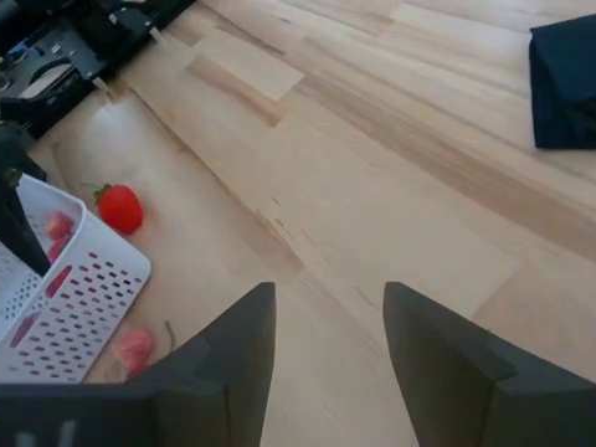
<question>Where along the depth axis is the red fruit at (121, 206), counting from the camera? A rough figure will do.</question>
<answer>381 mm</answer>
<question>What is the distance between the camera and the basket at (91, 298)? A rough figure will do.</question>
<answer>310 mm</answer>
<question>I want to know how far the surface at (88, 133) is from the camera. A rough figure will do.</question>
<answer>525 mm</answer>
